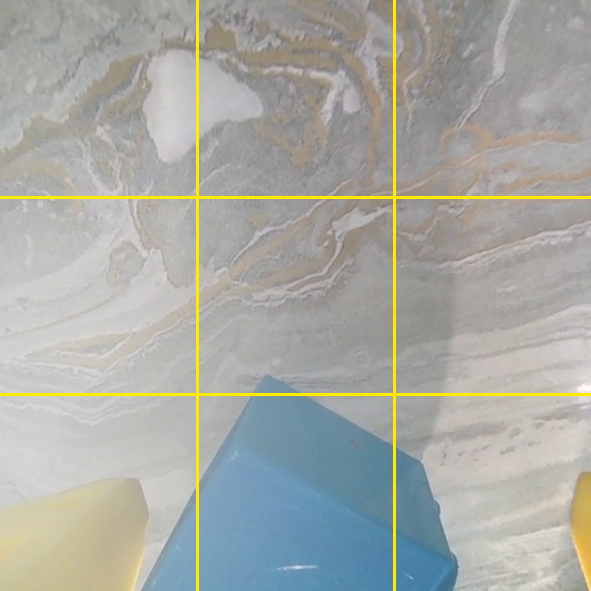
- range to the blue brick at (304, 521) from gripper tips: 2.0 centimeters
